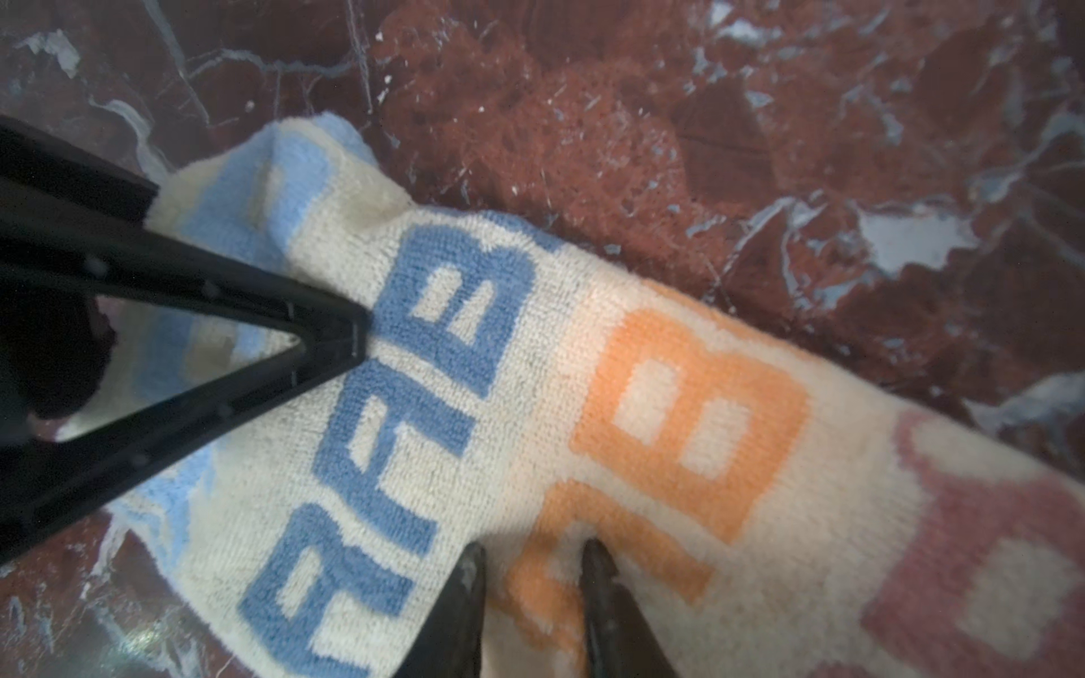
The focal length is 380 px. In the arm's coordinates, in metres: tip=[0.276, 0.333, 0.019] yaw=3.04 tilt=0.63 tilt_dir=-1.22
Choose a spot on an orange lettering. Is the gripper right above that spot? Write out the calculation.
Orange lettering: pixel (687, 404)
Where the gripper would land: (524, 560)
Offset right in the image ~ 0.038 m
Offset up in the image ~ 0.036 m
Image right, in the arm's axes = (cos(yaw), sin(yaw)) = (cos(3.04), sin(3.04)) = (-0.995, 0.101)
Image up, in the arm's axes = (-sin(yaw), cos(yaw)) = (-0.101, -0.995)
Move = offset right * image right + offset up * image up = 0.038 * (-0.995, 0.101) + 0.036 * (-0.101, -0.995) = (-0.041, -0.032) m
Target = tip + move = (0.276, 0.333) + (-0.041, -0.032) = (0.235, 0.301) m
Distance to move = sqrt((-0.041)**2 + (-0.032)**2) = 0.052 m
Lined up (within 0.02 m)? 0.052 >= 0.02, so no
